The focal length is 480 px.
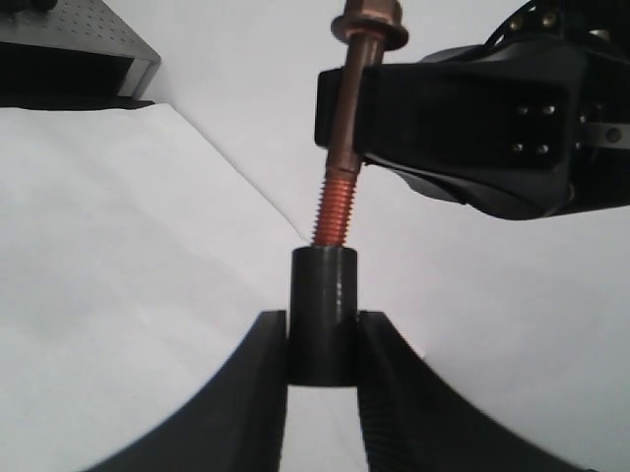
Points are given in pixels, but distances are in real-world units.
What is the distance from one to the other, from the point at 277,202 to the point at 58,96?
32.5 cm

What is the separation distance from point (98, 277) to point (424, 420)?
0.430m

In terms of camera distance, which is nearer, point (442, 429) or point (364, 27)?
point (442, 429)

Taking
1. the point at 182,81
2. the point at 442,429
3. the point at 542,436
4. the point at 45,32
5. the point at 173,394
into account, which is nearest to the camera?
the point at 442,429

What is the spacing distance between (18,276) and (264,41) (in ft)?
1.508

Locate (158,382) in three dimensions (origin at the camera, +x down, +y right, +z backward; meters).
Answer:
(0.139, -0.130, -0.405)

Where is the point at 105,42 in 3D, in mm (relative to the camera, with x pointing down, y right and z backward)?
(-239, -290, -680)

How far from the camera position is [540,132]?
0.132 m

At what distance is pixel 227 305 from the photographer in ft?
1.738

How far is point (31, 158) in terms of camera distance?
1.628 ft

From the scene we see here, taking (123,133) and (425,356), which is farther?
(425,356)

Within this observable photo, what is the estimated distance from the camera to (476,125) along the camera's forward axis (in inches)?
5.16

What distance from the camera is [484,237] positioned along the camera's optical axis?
64.7cm

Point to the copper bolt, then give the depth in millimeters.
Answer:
(336,207), 122 millimeters

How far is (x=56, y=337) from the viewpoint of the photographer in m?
0.375

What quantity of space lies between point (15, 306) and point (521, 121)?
1.256ft

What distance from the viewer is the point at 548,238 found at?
61.6cm

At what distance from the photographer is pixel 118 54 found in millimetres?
682

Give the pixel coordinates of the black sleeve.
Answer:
(323, 295)
